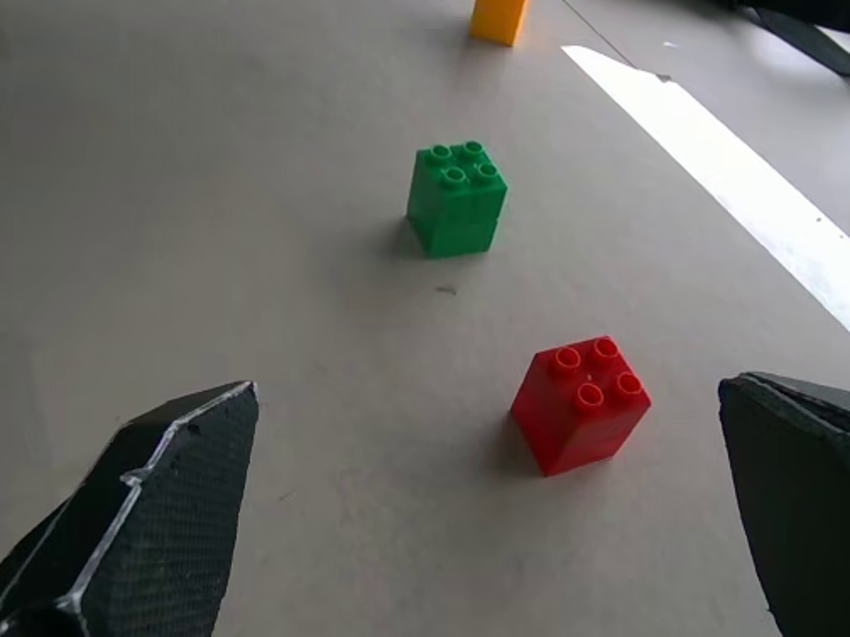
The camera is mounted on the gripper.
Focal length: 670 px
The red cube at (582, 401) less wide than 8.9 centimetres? Yes
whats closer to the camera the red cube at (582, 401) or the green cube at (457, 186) The red cube
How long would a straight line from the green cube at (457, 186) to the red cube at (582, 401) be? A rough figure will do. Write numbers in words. Eleven centimetres
